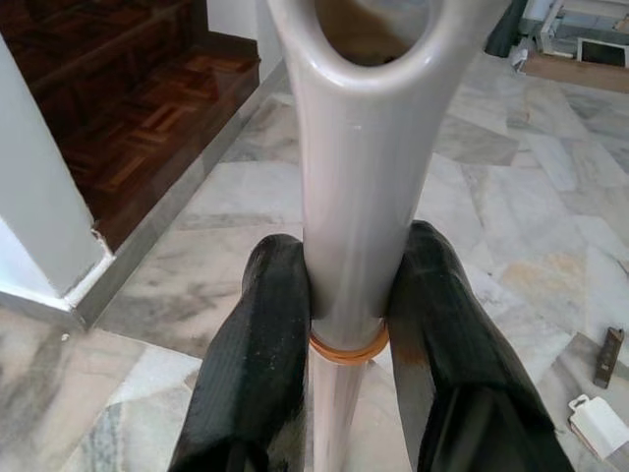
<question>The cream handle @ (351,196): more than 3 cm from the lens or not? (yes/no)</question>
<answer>Yes</answer>
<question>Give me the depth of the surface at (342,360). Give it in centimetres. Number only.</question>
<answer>10.3</answer>
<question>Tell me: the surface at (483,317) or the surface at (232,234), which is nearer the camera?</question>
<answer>surface at (483,317)</answer>
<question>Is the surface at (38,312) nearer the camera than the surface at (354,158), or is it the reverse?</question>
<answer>surface at (354,158)</answer>
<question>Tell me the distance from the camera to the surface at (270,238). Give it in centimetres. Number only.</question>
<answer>10.4</answer>
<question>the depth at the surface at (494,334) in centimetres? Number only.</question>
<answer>6.7</answer>
